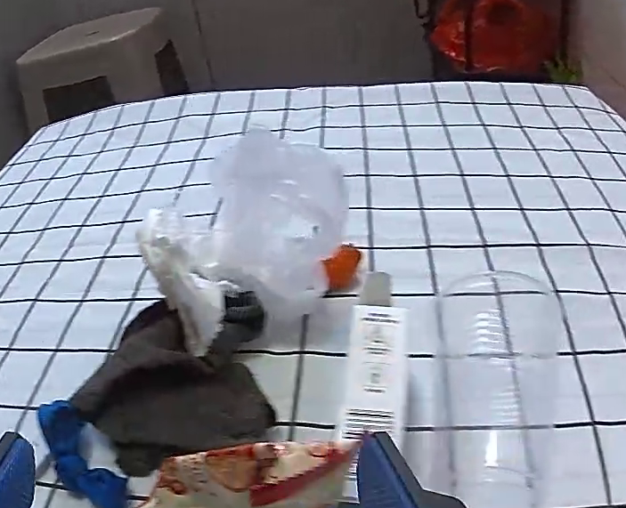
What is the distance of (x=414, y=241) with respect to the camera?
36.9cm

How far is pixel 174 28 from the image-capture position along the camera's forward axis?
1.196 meters

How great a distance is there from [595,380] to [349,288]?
157 mm

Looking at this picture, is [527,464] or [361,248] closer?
[527,464]

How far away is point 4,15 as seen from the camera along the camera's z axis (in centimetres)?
95.0

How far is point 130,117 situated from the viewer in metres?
0.587

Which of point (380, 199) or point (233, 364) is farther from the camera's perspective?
point (380, 199)

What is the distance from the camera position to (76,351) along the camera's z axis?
1.017ft

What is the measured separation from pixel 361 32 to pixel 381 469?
1216 mm

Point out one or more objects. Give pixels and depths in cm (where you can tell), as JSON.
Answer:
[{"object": "clear cup", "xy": [496, 394]}, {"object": "red-and-cream snack wrapper", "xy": [256, 492], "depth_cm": 16.3}, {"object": "dark grey rag", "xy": [184, 403], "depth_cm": 24.7}, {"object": "blue scrap", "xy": [75, 464], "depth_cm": 22.8}, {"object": "milk carton", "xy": [376, 367], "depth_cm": 22.2}, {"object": "clear plastic bag", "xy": [282, 216]}]

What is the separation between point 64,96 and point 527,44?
0.850 meters

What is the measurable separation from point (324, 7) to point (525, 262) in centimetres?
99.0

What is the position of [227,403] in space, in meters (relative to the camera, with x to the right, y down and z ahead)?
(-0.039, 0.069, 0.246)

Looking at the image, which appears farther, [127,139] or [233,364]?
[127,139]

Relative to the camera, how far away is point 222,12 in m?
1.171

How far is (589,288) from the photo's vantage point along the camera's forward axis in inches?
12.53

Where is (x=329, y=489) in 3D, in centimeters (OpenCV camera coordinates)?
(0.7, 7.4, 16.3)

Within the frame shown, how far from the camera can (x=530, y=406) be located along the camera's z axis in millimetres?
257
